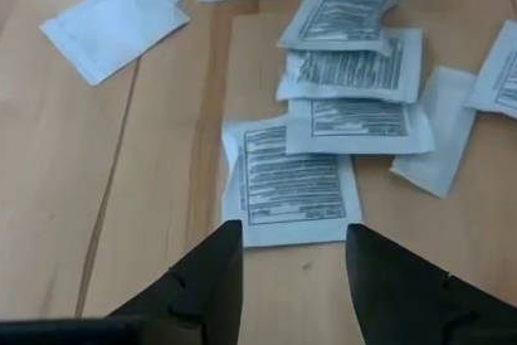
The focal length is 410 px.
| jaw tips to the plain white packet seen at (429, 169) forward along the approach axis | 41 millimetres |
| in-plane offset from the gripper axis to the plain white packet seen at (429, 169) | right: 50 millimetres, up: 5 millimetres |
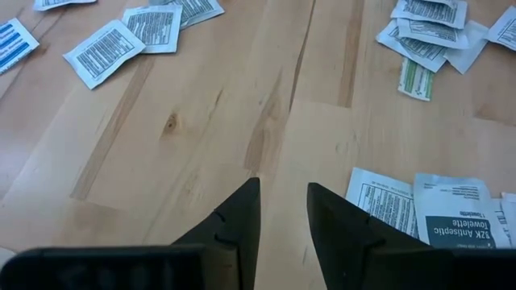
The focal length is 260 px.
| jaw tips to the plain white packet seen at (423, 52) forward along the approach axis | 126 millimetres |
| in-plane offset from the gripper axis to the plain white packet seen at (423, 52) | right: 121 millimetres, up: 56 millimetres |
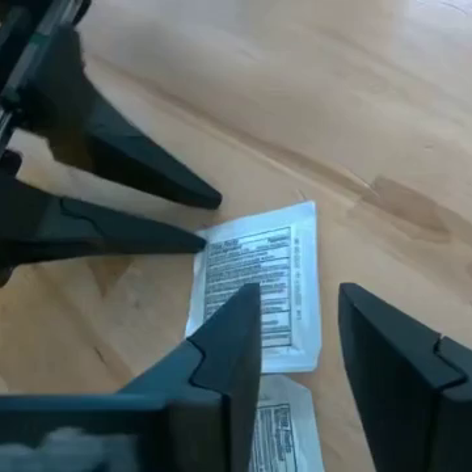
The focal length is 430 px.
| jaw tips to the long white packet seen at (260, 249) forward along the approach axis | 47 millimetres |
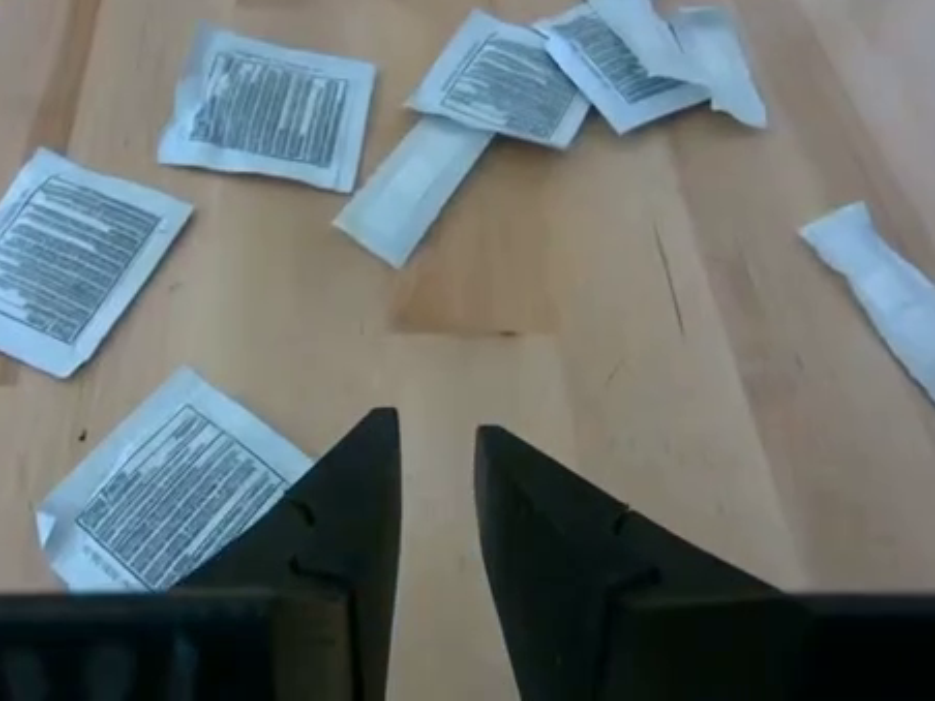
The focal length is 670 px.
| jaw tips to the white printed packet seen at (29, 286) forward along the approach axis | 62 millimetres |
